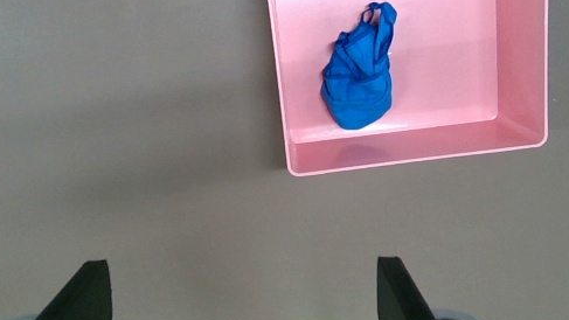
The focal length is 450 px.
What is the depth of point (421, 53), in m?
0.617
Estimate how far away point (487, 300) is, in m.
0.698
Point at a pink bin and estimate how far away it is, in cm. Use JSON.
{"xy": [470, 42], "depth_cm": 61.4}
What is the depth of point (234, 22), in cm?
60.3
